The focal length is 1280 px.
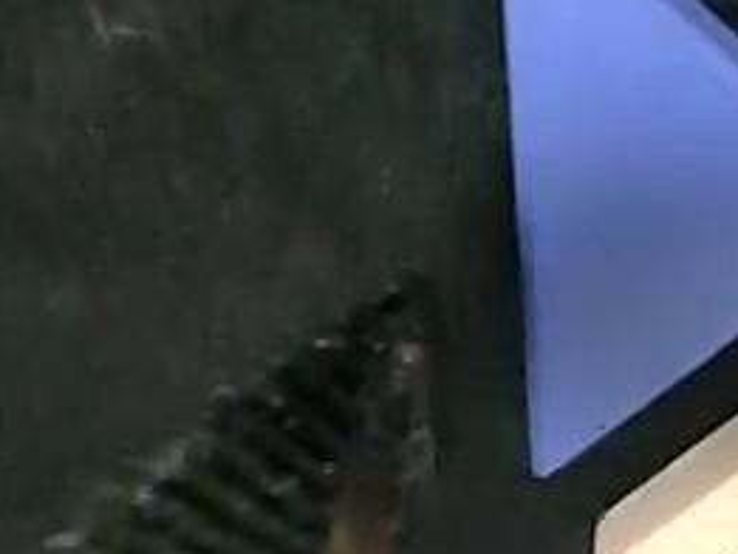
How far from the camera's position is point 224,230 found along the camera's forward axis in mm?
130

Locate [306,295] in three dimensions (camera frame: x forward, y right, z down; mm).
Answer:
(134, -6, 2)

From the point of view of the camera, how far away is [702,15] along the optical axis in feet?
0.35

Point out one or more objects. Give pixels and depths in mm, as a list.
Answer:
- purple-blue triangle (646,162): 112 mm

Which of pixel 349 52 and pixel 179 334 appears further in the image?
pixel 179 334

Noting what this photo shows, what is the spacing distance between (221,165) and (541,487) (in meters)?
0.05

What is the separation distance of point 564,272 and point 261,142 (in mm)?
31

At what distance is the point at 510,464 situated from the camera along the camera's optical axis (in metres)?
0.14

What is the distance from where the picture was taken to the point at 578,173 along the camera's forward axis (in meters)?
0.11

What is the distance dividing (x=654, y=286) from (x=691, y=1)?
28mm

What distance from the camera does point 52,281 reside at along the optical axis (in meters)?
0.14

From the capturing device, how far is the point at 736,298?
4.71 inches

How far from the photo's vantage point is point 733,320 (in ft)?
0.40

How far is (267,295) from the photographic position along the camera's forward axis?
0.440 feet

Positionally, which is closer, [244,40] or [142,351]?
[244,40]

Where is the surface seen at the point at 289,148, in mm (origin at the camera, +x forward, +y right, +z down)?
(123, -7, -12)
